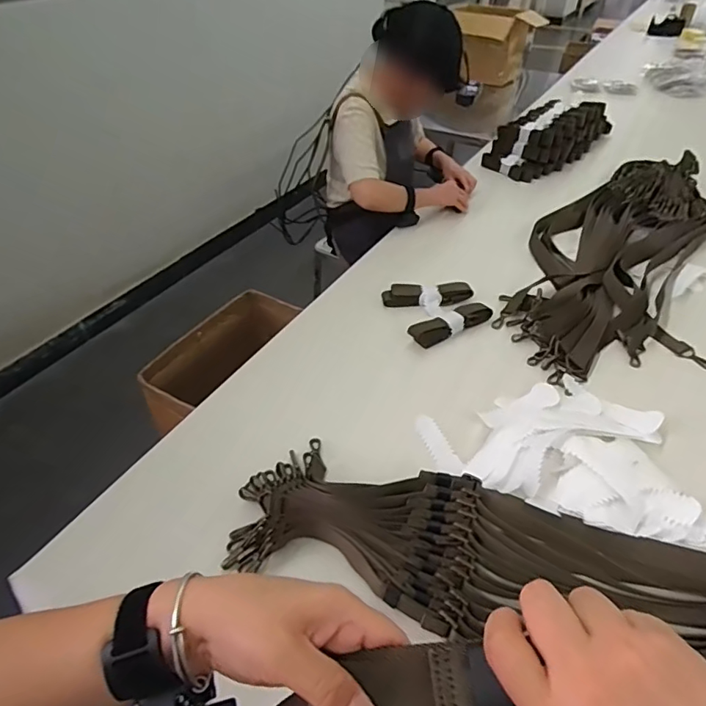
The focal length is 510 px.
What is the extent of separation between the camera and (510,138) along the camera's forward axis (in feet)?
5.41

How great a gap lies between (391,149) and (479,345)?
747 mm

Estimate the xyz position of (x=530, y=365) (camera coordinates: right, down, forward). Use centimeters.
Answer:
(34.7, 2.4, 98.6)

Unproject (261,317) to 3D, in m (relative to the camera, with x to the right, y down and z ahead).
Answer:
(-0.243, -0.095, 1.343)

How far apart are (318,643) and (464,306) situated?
0.90m

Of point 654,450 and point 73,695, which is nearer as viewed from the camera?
point 73,695

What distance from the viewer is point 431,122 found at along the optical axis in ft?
8.77

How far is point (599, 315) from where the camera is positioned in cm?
103.7

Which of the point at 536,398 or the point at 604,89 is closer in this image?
the point at 536,398

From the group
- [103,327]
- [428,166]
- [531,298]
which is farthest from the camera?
[103,327]

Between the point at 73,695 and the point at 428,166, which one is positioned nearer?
the point at 73,695

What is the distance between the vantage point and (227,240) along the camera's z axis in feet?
9.05

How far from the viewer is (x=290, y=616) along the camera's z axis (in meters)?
0.27

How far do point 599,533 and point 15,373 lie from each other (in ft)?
7.11

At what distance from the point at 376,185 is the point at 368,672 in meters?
1.19

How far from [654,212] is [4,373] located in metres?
2.31

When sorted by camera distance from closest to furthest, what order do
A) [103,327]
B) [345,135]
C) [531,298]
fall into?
[531,298] < [345,135] < [103,327]

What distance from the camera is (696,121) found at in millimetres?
2116

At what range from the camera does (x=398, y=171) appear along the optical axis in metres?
1.55

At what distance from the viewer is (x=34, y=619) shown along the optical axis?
1.057ft

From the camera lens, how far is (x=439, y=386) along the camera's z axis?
94.9 centimetres

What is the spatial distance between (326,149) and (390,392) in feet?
2.83

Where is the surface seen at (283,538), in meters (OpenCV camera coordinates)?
(-0.094, 0.251, 0.685)
